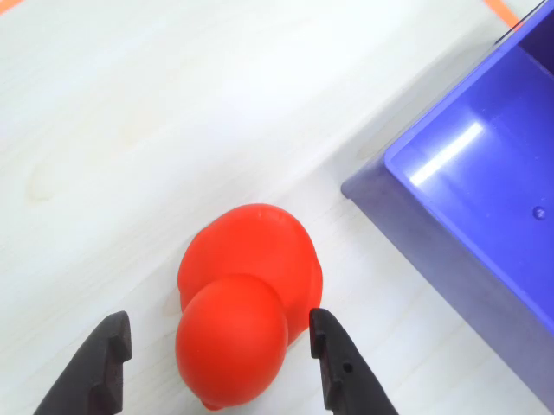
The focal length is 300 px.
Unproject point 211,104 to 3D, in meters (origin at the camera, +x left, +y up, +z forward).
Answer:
(0.015, 0.044, 0.108)

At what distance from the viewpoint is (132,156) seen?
10.5 centimetres

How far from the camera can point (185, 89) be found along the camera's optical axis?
0.359 ft

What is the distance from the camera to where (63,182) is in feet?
0.338

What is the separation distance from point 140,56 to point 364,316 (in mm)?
121

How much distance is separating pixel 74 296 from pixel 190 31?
10.3cm

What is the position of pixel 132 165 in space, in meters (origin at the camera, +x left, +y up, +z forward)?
(0.042, 0.021, 0.104)

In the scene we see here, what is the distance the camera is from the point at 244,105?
4.26 inches

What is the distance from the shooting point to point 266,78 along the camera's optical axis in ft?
0.361

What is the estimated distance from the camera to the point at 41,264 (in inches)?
3.85

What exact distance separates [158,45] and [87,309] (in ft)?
0.320

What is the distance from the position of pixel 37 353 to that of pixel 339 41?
148 millimetres

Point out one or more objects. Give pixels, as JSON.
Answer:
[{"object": "red duck", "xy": [242, 303]}, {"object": "blue box", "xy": [415, 233]}]

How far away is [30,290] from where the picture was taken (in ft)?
0.315

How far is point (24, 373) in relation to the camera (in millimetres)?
91
